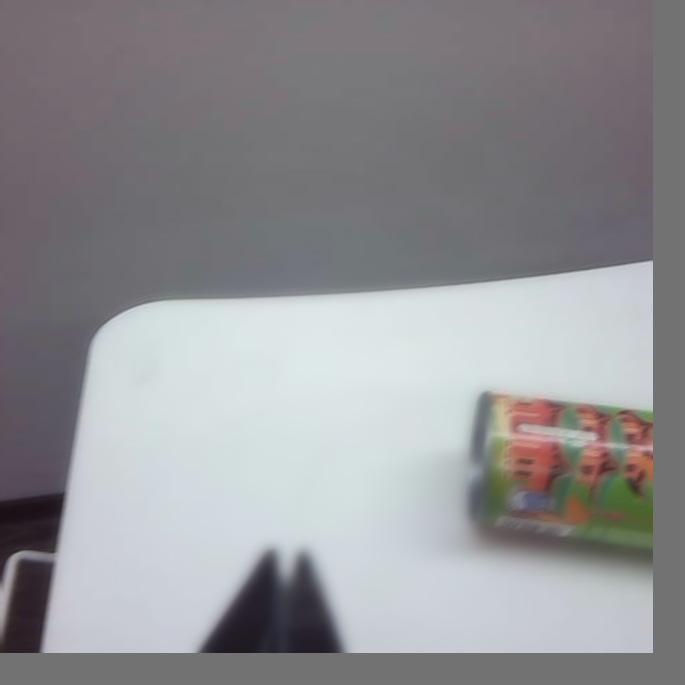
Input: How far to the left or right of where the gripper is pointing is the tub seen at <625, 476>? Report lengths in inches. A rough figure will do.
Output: 5 inches right
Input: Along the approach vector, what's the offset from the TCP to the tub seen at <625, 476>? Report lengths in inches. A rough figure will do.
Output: 6 inches
